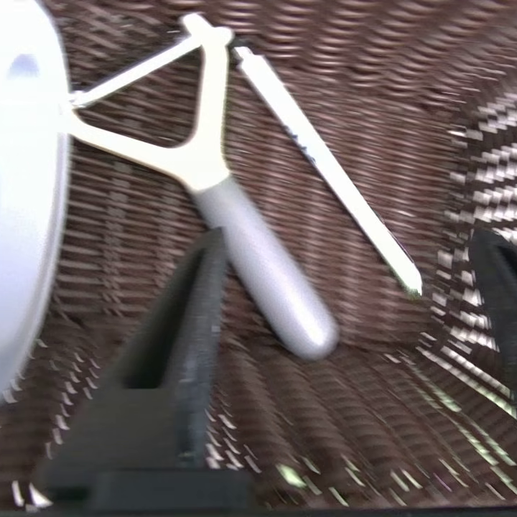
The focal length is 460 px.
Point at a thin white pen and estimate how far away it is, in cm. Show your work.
Position in the image: (256, 69)
Opposite edges: (240, 46), (420, 294)
Size in the image = sqrt((420 - 240)**2 + (294 - 46)**2) = 306 px
Physical size ~ 15.3 cm
Distance from the camera = focal length * physical size / size in the image = 460 * 15.3 / 306 = 23.0 cm
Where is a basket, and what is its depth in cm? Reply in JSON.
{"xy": [495, 108], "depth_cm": 23.5}
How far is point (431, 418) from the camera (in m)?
0.188
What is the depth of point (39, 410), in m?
0.133
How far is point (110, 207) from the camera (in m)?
0.194
